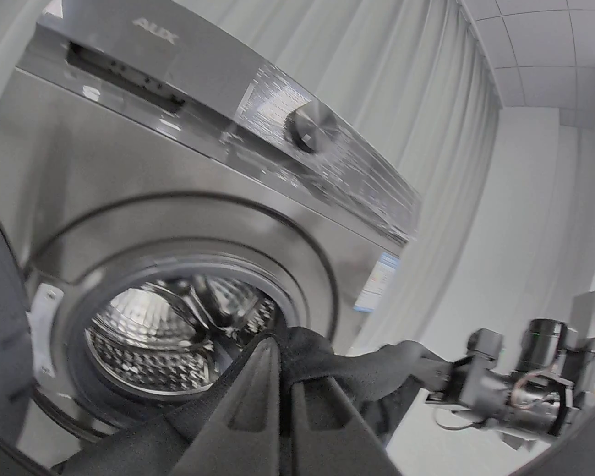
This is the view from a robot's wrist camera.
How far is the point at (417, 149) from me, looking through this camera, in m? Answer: The camera is 1.22 metres from the point at (417, 149).
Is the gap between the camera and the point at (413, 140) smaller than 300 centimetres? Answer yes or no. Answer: Yes
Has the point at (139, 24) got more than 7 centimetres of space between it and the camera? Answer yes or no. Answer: Yes
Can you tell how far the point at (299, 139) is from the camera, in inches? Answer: 9 inches, roughly.
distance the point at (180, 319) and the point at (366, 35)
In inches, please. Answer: 51 inches
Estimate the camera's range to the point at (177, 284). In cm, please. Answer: Roughly 51 centimetres.
